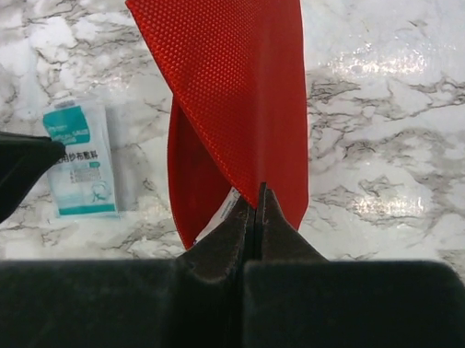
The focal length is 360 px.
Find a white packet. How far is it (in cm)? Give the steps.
Position in the image: (82, 178)
Endpoints: (72, 99), (85, 215)
Apparent span = sqrt((85 - 72)^2 + (215 - 99)^2) = 117 px
Physical span: about 10.4 cm
Depth = focal length * physical span / apparent span = 360 * 10.4 / 117 = 32.0 cm
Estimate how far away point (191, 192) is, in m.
0.178
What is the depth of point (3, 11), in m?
0.323
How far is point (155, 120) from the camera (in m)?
0.318
